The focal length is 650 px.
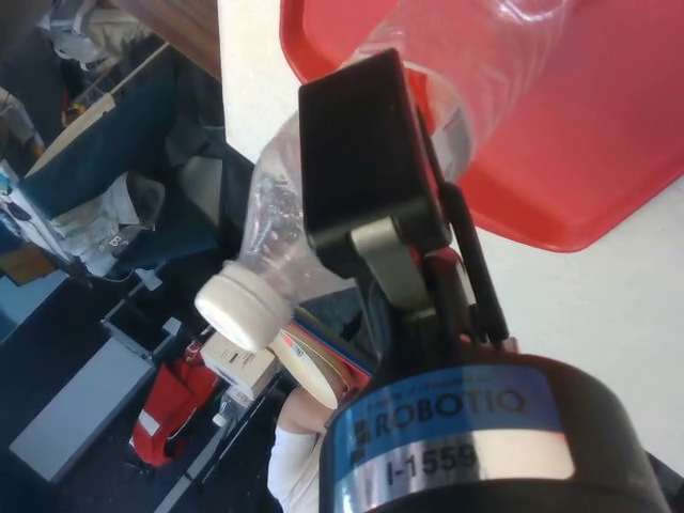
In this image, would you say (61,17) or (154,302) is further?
(154,302)

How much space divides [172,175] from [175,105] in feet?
0.827

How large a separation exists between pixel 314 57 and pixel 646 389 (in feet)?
1.276

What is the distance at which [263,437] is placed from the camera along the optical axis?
4236 mm

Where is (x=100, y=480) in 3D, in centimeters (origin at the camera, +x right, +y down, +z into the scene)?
(-156.8, 137.1, 423.1)

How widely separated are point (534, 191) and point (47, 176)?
5.527 feet

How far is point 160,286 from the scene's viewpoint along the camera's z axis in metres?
4.228

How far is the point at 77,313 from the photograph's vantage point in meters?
4.394

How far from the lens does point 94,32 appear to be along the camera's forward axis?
2027mm

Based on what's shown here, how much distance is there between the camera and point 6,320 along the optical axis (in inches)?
167.08

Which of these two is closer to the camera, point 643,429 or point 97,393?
point 643,429

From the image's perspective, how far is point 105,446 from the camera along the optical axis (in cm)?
428.4

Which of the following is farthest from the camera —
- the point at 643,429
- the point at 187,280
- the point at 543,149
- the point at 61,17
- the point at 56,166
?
the point at 187,280

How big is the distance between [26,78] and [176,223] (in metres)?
0.658

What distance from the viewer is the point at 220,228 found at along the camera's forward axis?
2.186 metres

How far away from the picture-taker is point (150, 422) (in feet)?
9.420

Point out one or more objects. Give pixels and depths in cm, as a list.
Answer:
- tray (599, 128): 36.6 cm

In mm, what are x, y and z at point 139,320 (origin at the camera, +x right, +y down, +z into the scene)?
(-1349, 343, 4304)
